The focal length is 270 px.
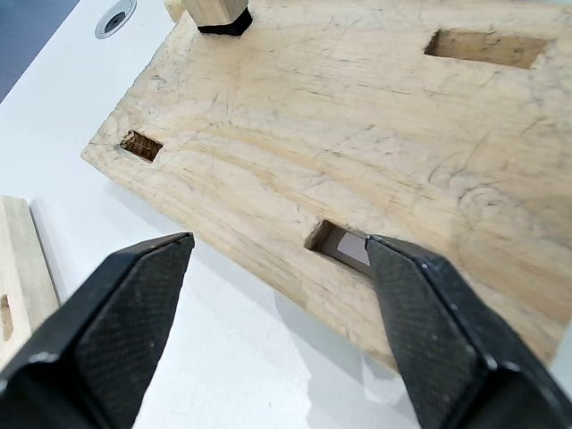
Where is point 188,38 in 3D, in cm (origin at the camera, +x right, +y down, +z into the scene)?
(-6.2, -12.0, 17.2)

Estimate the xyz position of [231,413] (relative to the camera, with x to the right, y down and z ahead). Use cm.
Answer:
(-2.3, 8.1, 11.9)

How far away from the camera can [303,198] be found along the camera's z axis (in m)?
0.109

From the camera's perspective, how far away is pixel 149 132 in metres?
0.154

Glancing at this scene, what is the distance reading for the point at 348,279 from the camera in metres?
0.095

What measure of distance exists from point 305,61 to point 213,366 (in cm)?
15.1

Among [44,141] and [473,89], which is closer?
[473,89]

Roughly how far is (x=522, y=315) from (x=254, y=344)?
0.327 feet

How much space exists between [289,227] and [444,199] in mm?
55

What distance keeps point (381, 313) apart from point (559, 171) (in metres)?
0.069

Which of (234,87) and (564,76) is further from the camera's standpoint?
(234,87)

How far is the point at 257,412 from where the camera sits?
115 millimetres

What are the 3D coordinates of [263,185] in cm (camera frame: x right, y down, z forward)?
(-1.0, -1.9, 11.7)

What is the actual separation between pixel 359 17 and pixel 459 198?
3.82 inches

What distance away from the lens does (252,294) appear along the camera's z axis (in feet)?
0.439

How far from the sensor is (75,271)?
0.178 m

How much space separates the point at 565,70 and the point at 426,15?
0.181 feet

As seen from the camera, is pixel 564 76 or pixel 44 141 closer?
pixel 564 76

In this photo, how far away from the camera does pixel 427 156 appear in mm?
96

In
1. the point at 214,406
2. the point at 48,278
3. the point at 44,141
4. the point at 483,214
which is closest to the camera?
the point at 483,214

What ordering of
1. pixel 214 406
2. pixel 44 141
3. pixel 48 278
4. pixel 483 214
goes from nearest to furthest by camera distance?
pixel 483 214 → pixel 214 406 → pixel 48 278 → pixel 44 141

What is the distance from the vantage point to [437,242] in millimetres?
88

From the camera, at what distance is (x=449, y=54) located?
0.112 meters
